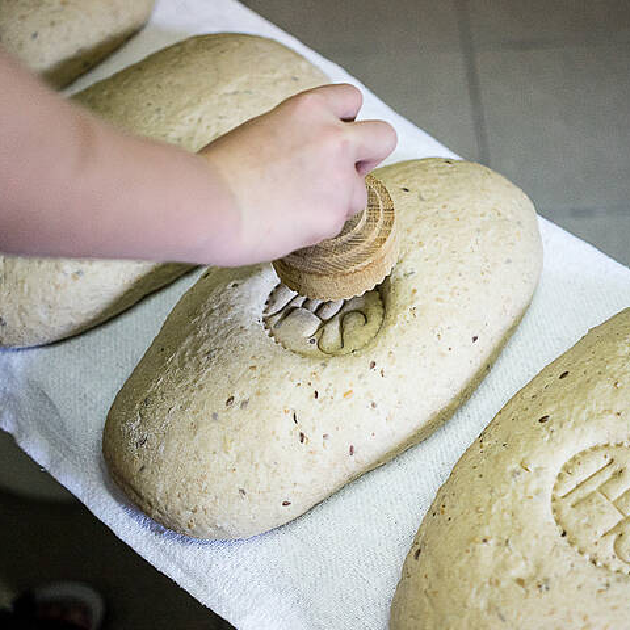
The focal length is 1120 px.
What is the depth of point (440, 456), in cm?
65.0
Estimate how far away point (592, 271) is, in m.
0.728
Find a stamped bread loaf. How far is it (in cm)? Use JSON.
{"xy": [323, 364], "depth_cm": 61.2}
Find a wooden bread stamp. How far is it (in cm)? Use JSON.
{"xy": [347, 253], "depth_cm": 55.2}
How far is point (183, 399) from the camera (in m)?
0.614
